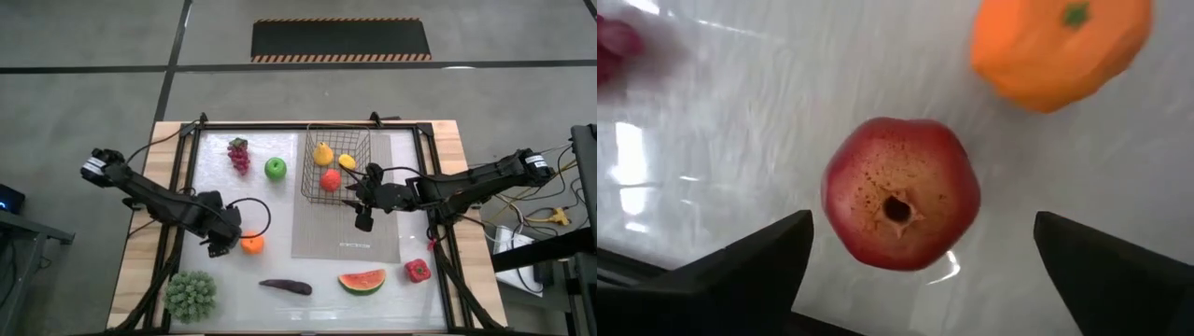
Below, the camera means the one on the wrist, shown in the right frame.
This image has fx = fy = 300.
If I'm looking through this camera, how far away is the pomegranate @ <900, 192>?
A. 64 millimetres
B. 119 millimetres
B
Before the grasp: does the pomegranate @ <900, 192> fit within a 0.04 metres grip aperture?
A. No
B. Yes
A
